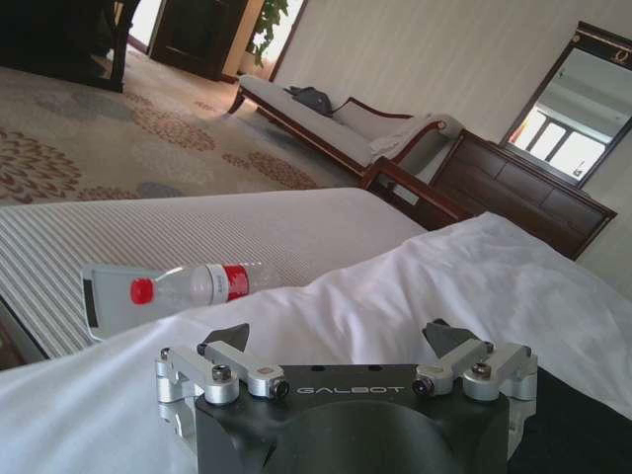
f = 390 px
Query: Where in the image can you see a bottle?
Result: (197, 284)
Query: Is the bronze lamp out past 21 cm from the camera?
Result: Not visible
